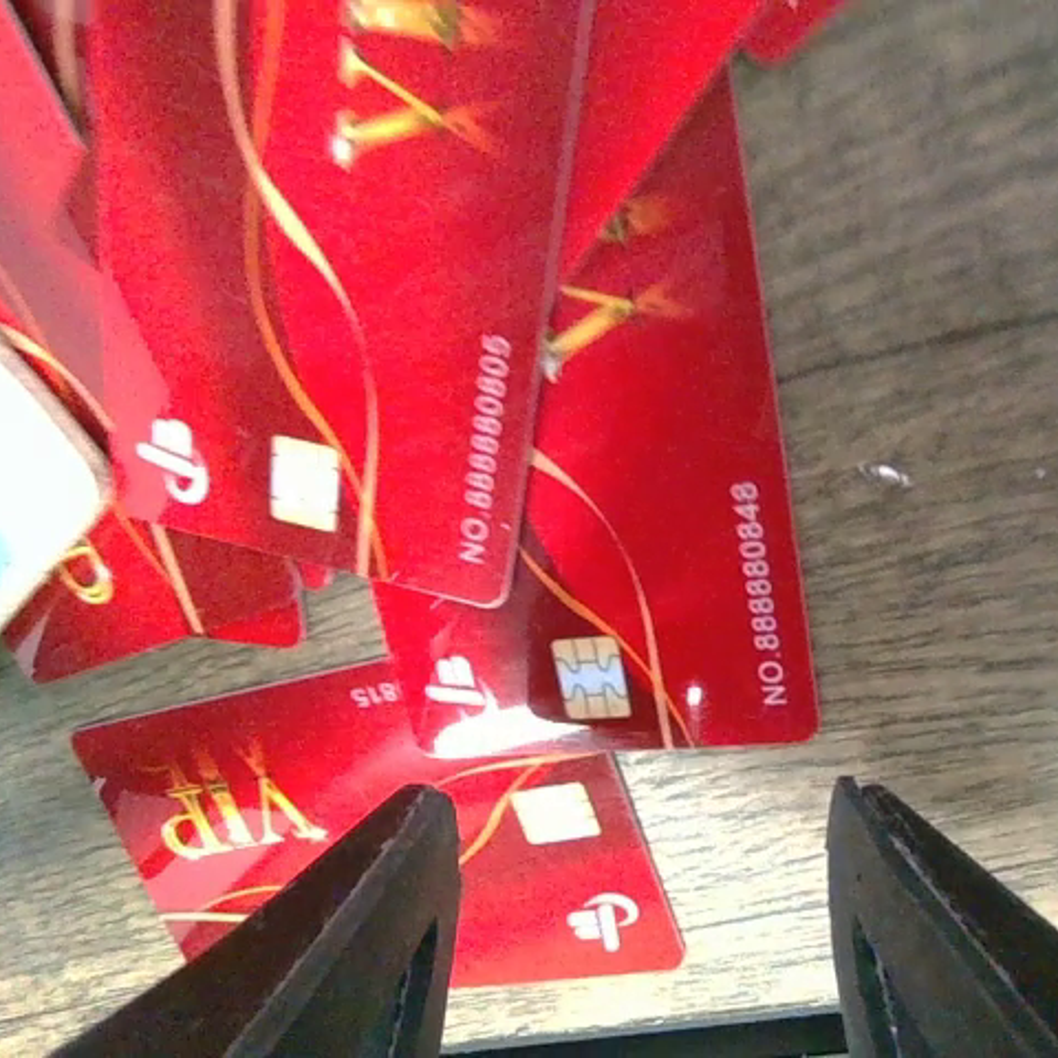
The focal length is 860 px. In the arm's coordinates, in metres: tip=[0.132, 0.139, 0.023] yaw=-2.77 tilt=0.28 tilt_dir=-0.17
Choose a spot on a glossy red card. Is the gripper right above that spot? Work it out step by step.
Glossy red card: pixel (336, 177)
Where the gripper would land: (670, 768)
Offset right in the picture: about -0.037 m
Offset up in the picture: about 0.070 m
Picture right, in the arm's axes = (cos(yaw), sin(yaw)) = (cos(-2.77), sin(-2.77)) = (-0.932, -0.363)
Picture up, in the arm's axes = (-sin(yaw), cos(yaw)) = (0.363, -0.932)
Move = offset right * picture right + offset up * picture up = -0.037 * (-0.932, -0.363) + 0.070 * (0.363, -0.932) = (0.060, -0.052) m
Target = tip + move = (0.132, 0.139) + (0.060, -0.052) = (0.192, 0.087) m
Distance to move = sqrt(0.060^2 + (-0.052)^2) = 0.079 m
Lined up (within 0.02 m)? 0.079 >= 0.02, so no
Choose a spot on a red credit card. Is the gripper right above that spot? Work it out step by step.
Red credit card: pixel (223, 792)
Where the gripper would land: (670, 768)
Offset right in the picture: about -0.068 m
Offset up in the picture: about -0.015 m
Picture right, in the arm's axes = (cos(yaw), sin(yaw)) = (cos(-2.77), sin(-2.77)) = (-0.932, -0.363)
Picture up, in the arm's axes = (-sin(yaw), cos(yaw)) = (0.363, -0.932)
Move = offset right * picture right + offset up * picture up = -0.068 * (-0.932, -0.363) + (-0.015) * (0.363, -0.932) = (0.058, 0.039) m
Target = tip + move = (0.132, 0.139) + (0.058, 0.039) = (0.190, 0.178) m
Distance to move = sqrt(0.058^2 + 0.039^2) = 0.070 m
Lined up (within 0.02 m)? 0.070 >= 0.02, so no
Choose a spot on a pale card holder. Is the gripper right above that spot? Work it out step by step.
Pale card holder: pixel (18, 479)
Where the gripper would land: (670, 768)
Offset right in the picture: about -0.085 m
Offset up in the picture: about 0.034 m
Picture right, in the arm's axes = (cos(yaw), sin(yaw)) = (cos(-2.77), sin(-2.77)) = (-0.932, -0.363)
Picture up, in the arm's axes = (-sin(yaw), cos(yaw)) = (0.363, -0.932)
Move = offset right * picture right + offset up * picture up = -0.085 * (-0.932, -0.363) + 0.034 * (0.363, -0.932) = (0.092, -0.001) m
Target = tip + move = (0.132, 0.139) + (0.092, -0.001) = (0.224, 0.138) m
Distance to move = sqrt(0.092^2 + (-0.001)^2) = 0.092 m
Lined up (within 0.02 m)? 0.092 >= 0.02, so no
